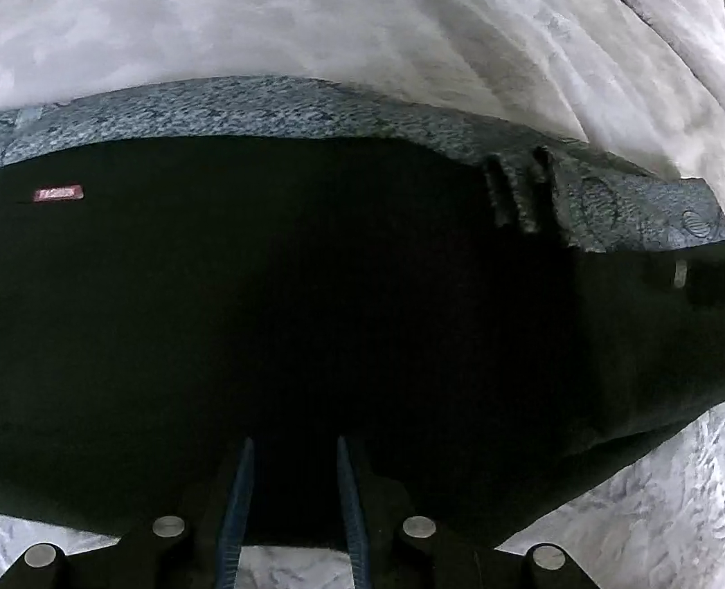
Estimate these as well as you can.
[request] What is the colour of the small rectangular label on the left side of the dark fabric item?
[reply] Red
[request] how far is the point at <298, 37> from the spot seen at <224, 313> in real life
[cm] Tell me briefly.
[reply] I'd say 17.4 cm.
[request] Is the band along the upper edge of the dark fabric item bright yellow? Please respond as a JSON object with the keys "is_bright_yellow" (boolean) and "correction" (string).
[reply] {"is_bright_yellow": false, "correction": "The band along the upper edge is a mottled grey."}
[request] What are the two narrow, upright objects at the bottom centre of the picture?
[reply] The fingers of the gripper
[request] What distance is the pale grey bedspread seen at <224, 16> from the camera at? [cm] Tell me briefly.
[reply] Maybe 20.4 cm.
